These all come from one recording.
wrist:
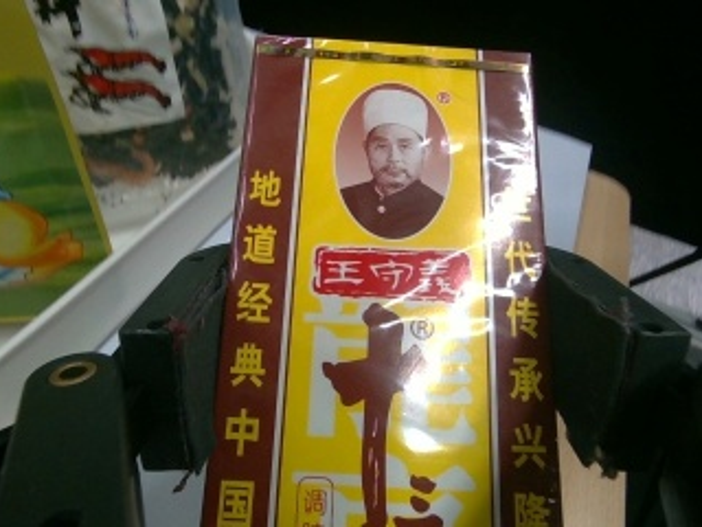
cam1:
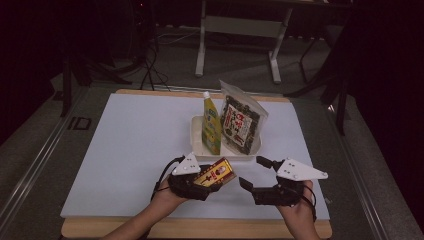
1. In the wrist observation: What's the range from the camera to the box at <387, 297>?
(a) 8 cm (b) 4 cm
(a) 8 cm
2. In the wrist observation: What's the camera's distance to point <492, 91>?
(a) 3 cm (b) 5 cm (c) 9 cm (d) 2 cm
(c) 9 cm
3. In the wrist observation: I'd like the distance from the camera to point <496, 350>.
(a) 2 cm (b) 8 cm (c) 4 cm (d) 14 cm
(b) 8 cm
